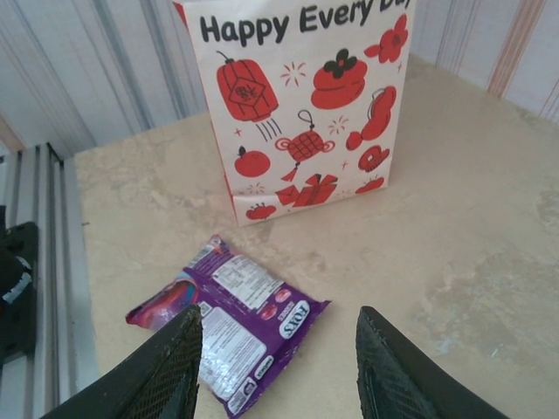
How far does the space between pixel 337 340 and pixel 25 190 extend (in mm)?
519

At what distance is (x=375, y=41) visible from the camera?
0.965 ft

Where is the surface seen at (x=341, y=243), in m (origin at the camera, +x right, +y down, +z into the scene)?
(0.076, 0.043, 0.411)

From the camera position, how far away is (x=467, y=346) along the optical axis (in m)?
0.316

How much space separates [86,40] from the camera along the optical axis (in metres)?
0.556

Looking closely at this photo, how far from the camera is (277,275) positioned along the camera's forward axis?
1.271 ft

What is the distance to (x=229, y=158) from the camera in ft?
1.156

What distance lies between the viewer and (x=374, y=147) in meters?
0.392

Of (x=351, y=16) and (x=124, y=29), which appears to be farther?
(x=124, y=29)

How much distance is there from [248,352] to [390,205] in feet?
0.846

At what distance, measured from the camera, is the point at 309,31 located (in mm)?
265

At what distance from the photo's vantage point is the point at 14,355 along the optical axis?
0.345 metres

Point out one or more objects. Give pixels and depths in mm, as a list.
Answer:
- paper bag (306, 105): 315 mm

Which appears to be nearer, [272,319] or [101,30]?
[272,319]

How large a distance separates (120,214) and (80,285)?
0.111 meters

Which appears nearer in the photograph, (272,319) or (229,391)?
(229,391)

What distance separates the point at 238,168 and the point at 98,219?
24.2cm

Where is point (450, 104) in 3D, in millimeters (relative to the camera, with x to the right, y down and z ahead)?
(301, -180, 596)
